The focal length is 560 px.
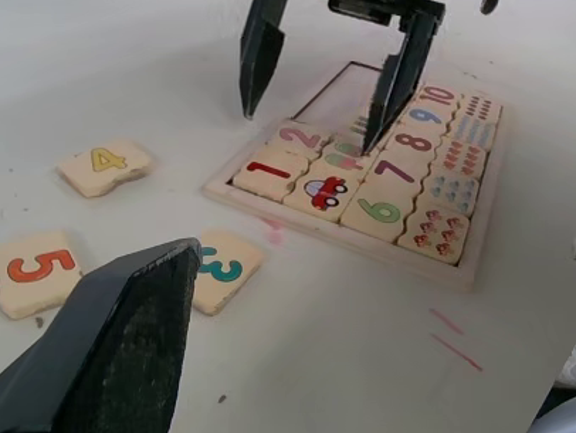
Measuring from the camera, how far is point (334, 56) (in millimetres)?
401

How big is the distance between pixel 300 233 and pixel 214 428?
0.097m

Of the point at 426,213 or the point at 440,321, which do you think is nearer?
the point at 440,321

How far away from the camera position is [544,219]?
0.915ft

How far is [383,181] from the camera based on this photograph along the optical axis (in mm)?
279

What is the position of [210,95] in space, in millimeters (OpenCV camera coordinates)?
(-45, -71, 331)

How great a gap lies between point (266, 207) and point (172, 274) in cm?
16.5

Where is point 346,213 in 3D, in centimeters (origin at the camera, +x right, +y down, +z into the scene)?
(2.7, -0.1, 25.6)

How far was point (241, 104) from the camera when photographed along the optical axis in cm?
31.3

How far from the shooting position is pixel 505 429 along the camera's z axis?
18.2cm

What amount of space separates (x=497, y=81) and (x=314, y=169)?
0.698 feet

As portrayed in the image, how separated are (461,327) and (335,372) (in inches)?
2.25

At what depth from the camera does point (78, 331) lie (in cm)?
6.8

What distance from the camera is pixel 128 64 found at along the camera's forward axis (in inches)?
13.67

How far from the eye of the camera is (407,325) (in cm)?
21.2

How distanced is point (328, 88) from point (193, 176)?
12.9cm

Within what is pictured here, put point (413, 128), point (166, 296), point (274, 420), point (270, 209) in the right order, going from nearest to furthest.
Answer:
point (166, 296), point (274, 420), point (270, 209), point (413, 128)

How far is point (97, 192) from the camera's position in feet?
0.818

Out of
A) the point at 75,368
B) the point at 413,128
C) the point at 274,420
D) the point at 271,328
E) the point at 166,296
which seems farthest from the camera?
the point at 413,128

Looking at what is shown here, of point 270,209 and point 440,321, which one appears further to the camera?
point 270,209

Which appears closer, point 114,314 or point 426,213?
point 114,314

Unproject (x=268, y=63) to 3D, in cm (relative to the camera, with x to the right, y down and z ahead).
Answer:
(-1.1, -8.6, 31.4)

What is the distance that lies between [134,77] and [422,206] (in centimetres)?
18.8
